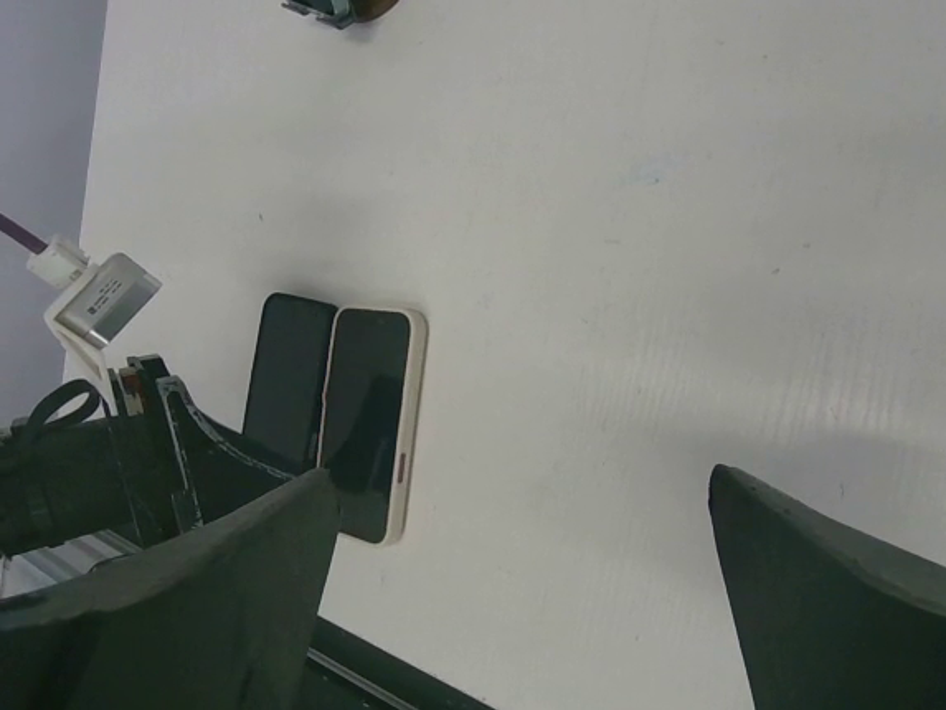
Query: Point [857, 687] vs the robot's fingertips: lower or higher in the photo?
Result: lower
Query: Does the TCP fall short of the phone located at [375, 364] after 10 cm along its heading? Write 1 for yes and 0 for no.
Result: 1
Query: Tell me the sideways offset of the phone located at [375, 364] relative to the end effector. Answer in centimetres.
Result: left 9.6 cm
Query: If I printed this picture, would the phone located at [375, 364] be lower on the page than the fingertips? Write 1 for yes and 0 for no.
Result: 0
